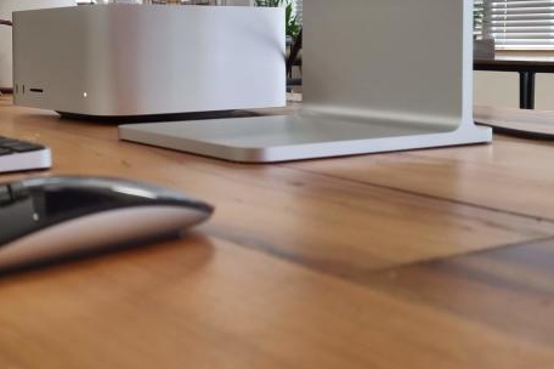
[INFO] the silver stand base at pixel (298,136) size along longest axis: 0.212 meters.
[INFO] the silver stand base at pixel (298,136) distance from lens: 0.599 meters.
